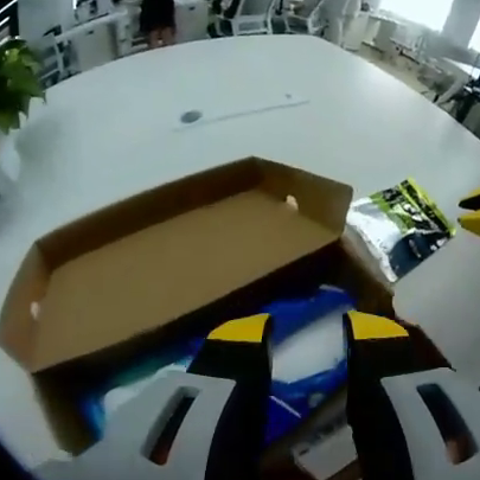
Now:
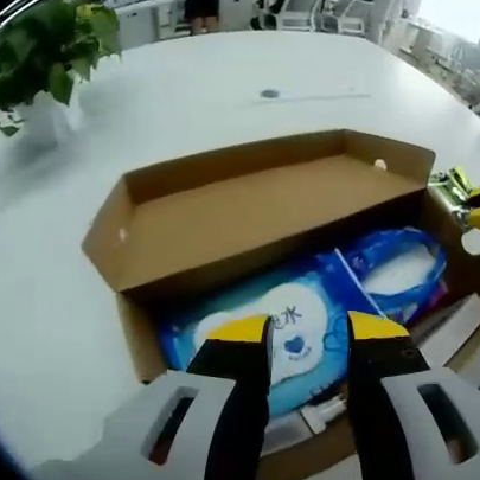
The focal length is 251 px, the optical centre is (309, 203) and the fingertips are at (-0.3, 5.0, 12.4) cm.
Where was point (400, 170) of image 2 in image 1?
[310, 212]
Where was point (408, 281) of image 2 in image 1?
[311, 365]
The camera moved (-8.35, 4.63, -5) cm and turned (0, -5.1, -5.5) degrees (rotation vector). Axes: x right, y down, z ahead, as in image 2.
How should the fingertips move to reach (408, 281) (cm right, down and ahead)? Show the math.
Same point in image 1: (311, 365)
Lens distortion: too large to triangulate
Depth by eye ≈ 21.7 cm
Right of the camera ≈ 9.4 cm
Down from the camera ≈ 7.4 cm
From the fingertips = (right, down, depth) − fingertips = (9.4, 7.4, 21.7) − (-0.3, 5.0, 12.4) = (9.7, 2.4, 9.3) cm
If I closed now, would that point be between the fingertips? no
